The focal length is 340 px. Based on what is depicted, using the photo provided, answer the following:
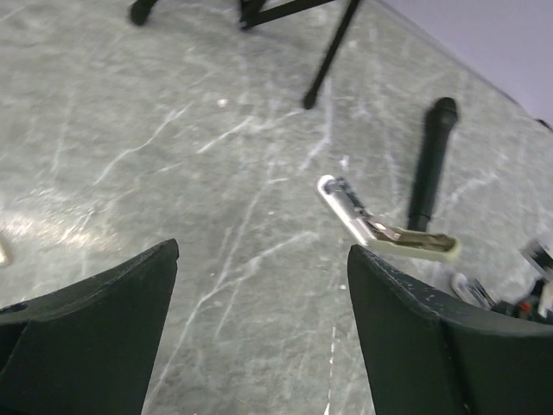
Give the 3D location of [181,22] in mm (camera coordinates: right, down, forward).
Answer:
(-104, -208, 374)

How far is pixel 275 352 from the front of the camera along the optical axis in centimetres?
35.1

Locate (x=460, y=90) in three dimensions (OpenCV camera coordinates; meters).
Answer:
(0.347, -0.224, 0.630)

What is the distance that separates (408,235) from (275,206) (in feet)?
0.52

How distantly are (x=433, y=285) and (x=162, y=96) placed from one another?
437mm

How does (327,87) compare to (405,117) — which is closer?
(327,87)

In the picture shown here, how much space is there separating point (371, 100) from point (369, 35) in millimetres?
116

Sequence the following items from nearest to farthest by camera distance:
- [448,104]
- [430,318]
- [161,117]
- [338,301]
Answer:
[430,318] < [161,117] < [338,301] < [448,104]

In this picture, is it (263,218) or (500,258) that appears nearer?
(263,218)

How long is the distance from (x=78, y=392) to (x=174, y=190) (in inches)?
10.62

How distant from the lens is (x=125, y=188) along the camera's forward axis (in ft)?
1.03

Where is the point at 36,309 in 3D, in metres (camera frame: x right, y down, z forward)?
(-0.053, 0.022, 0.075)

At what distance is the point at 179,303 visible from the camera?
0.32m

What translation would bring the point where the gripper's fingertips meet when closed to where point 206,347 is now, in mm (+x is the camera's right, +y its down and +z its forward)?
(-60, 113, 170)

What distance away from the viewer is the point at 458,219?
1.796 feet

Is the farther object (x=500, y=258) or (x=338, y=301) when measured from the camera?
(x=500, y=258)

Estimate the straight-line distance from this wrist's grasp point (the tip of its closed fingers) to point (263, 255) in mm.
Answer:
220

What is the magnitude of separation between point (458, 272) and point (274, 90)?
388mm

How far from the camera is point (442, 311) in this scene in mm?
76

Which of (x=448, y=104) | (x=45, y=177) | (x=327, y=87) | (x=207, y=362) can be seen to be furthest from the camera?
(x=448, y=104)

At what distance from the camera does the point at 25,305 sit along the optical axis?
0.08 meters

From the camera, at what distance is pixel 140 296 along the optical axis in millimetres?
110

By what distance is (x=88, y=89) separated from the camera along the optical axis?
0.31 m

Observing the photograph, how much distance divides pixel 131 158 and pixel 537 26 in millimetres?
686

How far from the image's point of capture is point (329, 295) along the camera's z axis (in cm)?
39.8

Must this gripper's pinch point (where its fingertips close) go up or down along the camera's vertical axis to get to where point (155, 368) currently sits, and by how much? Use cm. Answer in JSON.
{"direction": "down", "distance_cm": 12.2}

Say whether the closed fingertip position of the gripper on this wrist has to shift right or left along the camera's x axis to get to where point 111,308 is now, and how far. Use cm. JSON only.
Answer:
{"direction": "left", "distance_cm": 3.8}
